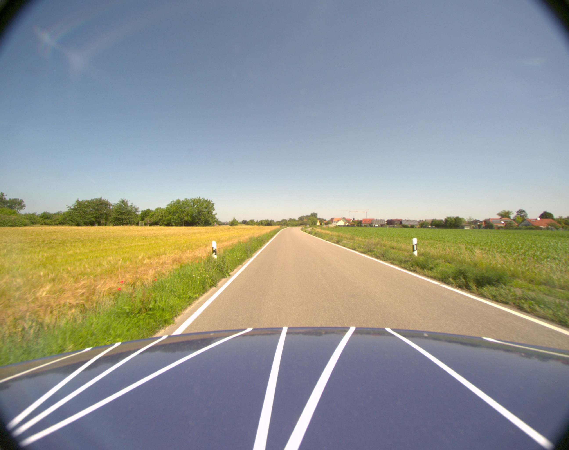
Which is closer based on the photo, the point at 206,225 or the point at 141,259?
the point at 141,259

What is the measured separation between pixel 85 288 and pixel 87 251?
10.5 metres

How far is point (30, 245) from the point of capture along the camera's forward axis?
1433cm

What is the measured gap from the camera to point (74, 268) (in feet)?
25.3

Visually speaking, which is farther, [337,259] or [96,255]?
[96,255]

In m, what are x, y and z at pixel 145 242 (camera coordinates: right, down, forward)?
(-13.04, 1.40, 18.64)

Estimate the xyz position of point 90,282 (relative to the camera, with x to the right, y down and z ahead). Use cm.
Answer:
(-517, 145, 529)

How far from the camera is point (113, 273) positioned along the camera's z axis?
21.0ft

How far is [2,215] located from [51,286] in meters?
74.4

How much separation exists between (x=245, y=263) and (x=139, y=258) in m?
4.99

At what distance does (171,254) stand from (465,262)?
14702mm

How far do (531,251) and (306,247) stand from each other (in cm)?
2157

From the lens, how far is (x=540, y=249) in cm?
1829

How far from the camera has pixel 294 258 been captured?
991cm

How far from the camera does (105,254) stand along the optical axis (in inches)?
439

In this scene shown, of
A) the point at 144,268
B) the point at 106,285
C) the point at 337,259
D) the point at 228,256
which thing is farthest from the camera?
the point at 337,259

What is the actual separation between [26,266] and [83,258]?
7.51 feet

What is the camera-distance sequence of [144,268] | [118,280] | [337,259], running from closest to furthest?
[118,280]
[144,268]
[337,259]

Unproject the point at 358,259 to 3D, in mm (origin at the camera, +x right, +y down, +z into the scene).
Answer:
(3425, 1512, 9386)

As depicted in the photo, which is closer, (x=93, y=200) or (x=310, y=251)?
(x=310, y=251)

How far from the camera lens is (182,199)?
65138 millimetres

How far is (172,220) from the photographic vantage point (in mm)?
65000

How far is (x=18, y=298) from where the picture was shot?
4.15 metres
